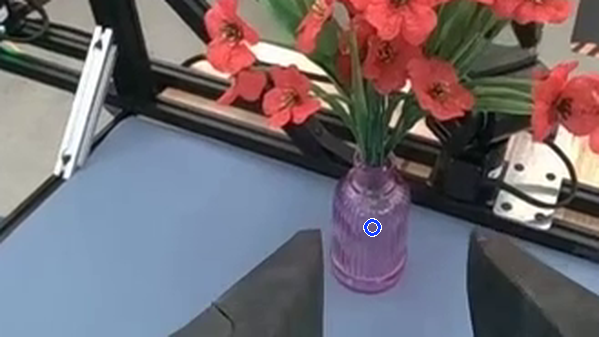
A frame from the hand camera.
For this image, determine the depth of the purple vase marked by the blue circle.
About 43.5 centimetres
